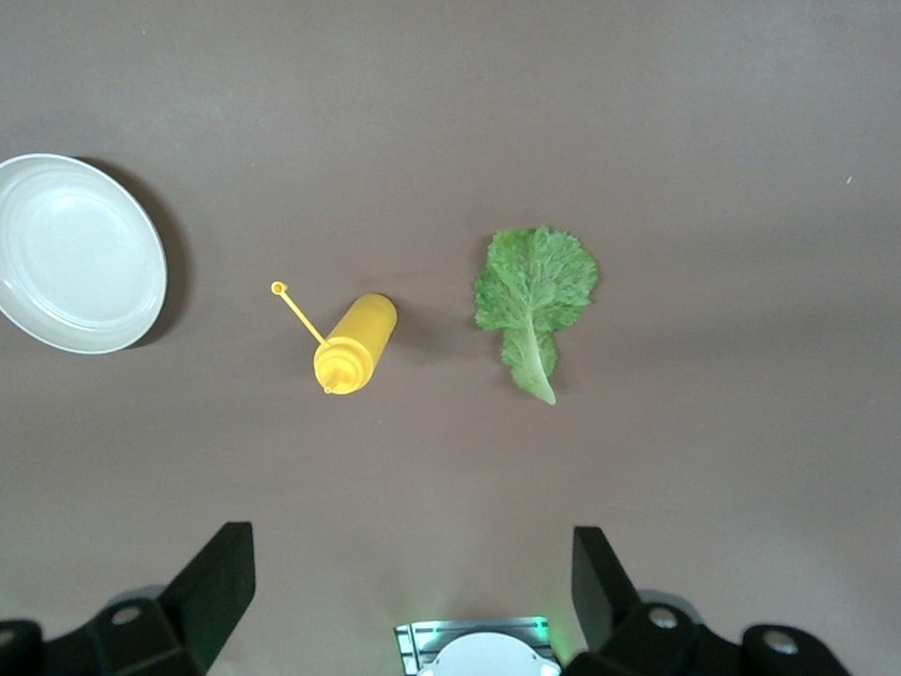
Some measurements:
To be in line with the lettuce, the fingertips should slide 9 cm to the right.
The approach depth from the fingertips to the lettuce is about 37 cm.
